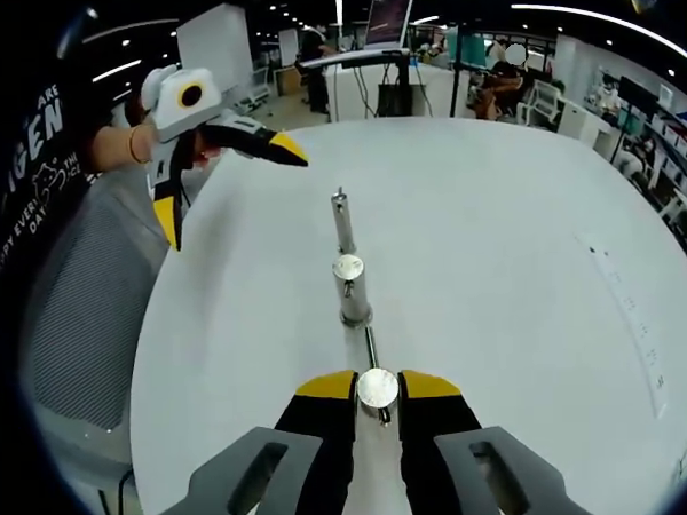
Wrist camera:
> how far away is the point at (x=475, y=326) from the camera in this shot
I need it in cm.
About 17.3 centimetres.
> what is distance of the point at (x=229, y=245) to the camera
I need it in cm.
About 27.6 centimetres.
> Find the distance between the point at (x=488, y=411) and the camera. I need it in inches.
About 5.0 inches.
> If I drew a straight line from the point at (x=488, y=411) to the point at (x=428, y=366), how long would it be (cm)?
About 6.1 centimetres.
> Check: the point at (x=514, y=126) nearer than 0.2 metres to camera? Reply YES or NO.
NO.
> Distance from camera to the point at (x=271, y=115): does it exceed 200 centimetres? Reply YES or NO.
YES.
